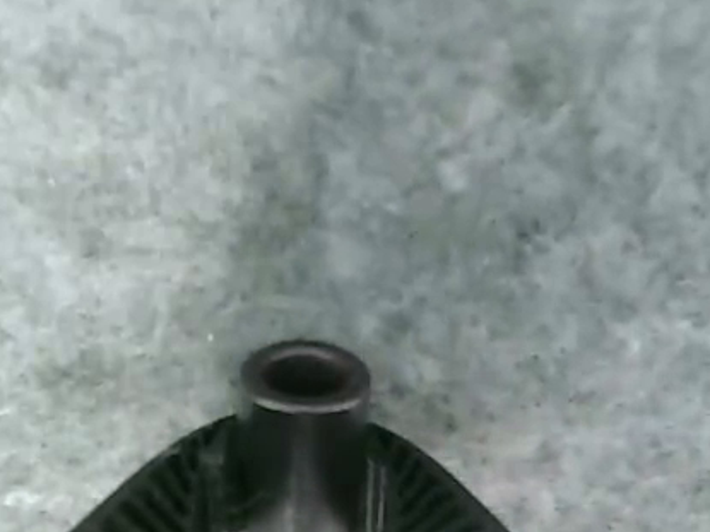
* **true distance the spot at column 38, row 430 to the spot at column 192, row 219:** 5 centimeters.
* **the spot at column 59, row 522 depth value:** 13 centimeters.
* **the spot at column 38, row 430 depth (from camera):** 12 centimeters.
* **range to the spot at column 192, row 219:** 11 centimeters.
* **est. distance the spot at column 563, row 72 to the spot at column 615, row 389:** 5 centimeters.
